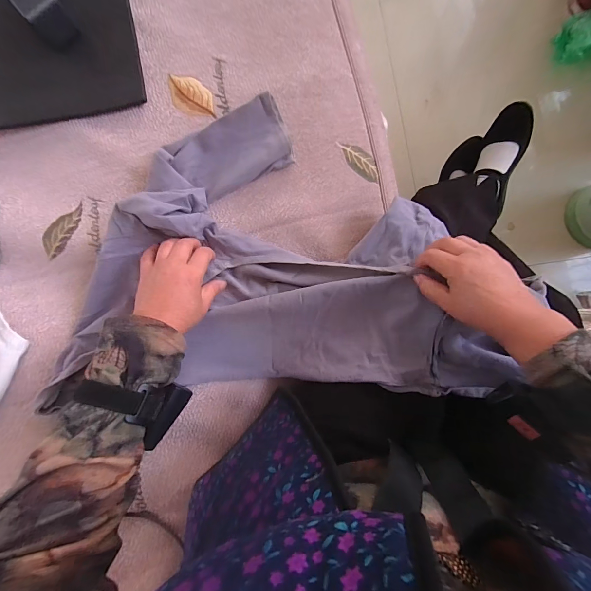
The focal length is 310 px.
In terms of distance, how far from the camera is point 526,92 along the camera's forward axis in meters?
1.16

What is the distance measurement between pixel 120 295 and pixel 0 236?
18.8 centimetres

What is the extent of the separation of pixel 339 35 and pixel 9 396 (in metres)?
0.65

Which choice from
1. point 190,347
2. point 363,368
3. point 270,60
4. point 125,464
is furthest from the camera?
point 270,60

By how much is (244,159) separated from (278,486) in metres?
0.38

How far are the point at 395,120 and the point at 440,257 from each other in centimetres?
68.1

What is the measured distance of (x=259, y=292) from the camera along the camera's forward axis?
0.41m

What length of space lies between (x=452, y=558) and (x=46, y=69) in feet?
2.28

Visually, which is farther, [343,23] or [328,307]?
[343,23]

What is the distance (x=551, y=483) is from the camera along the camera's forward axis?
0.29 meters

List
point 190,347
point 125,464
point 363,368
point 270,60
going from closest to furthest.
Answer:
point 125,464 → point 363,368 → point 190,347 → point 270,60

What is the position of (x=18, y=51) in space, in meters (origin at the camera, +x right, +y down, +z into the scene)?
(-0.390, -0.343, 0.441)

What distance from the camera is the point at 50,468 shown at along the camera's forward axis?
0.750ft

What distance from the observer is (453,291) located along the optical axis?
0.31 m

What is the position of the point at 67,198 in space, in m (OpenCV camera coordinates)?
(-0.311, -0.133, 0.429)

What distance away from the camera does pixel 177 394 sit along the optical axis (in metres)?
0.34

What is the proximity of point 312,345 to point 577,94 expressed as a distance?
4.121 ft

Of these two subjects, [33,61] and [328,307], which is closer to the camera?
[328,307]

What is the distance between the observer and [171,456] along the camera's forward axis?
408mm

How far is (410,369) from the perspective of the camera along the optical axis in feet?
1.14

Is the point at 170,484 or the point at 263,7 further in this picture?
the point at 263,7

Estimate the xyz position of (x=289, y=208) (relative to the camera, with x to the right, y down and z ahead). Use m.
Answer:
(-0.008, -0.119, 0.431)

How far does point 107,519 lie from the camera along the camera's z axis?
0.24 metres
